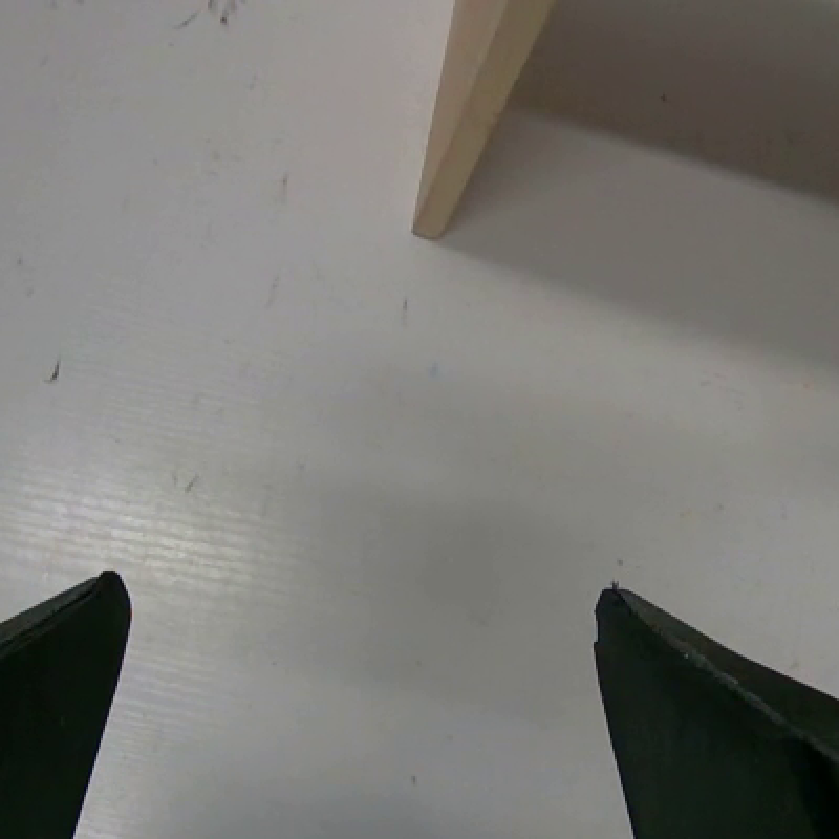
**Approach-axis distance from fingertips to the wooden shelf leg seen at (493, 28), please.**
It's 231 millimeters.

**How far do I shift left or right to line up with the wooden shelf leg seen at (493, 28)?**
My estimate is 39 millimeters to the right.

